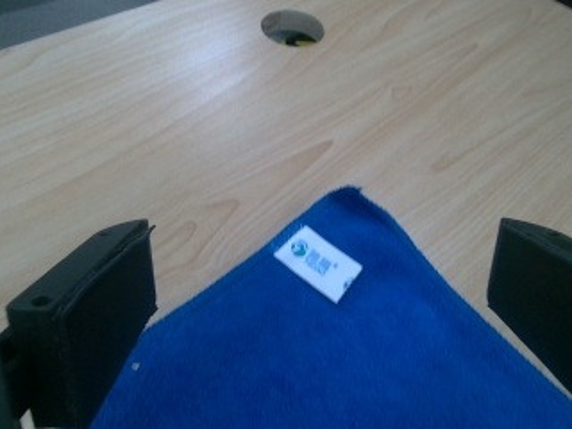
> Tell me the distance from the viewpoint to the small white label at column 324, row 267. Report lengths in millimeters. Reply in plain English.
The distance between the lens and the small white label at column 324, row 267 is 185 mm.
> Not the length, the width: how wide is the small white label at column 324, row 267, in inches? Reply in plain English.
The small white label at column 324, row 267 is roughly 0.8 in across.
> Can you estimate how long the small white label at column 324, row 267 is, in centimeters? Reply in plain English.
Physically, the small white label at column 324, row 267 is about 3.6 cm in length.
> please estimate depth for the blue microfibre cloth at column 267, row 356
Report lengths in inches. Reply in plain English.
The range from the camera to the blue microfibre cloth at column 267, row 356 is 6.4 in.
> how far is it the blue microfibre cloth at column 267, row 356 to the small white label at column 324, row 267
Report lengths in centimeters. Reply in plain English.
A straight line from the blue microfibre cloth at column 267, row 356 to the small white label at column 324, row 267 would be 4.9 cm long.
